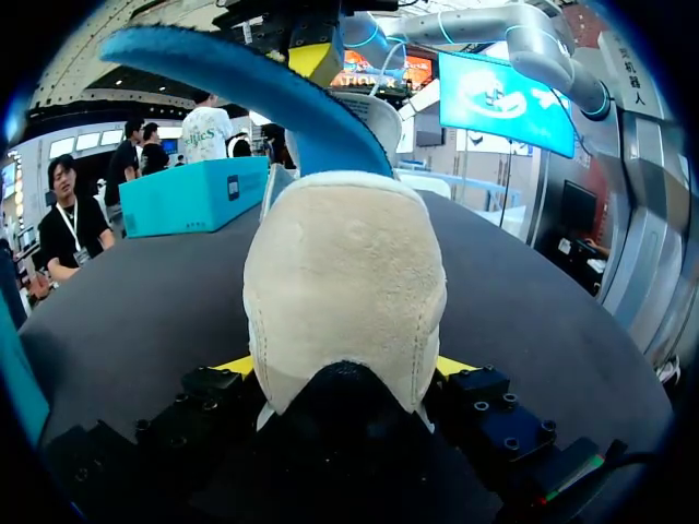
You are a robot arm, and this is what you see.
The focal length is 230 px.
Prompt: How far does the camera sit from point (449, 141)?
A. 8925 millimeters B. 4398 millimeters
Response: B

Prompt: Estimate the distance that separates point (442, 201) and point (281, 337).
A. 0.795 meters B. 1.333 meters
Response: A

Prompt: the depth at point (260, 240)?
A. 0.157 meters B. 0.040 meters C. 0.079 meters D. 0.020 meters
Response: C

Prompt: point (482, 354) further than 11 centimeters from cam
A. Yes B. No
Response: A

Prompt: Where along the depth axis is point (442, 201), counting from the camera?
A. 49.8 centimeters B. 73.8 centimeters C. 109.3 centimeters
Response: B

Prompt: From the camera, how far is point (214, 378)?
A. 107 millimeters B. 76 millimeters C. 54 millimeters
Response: B

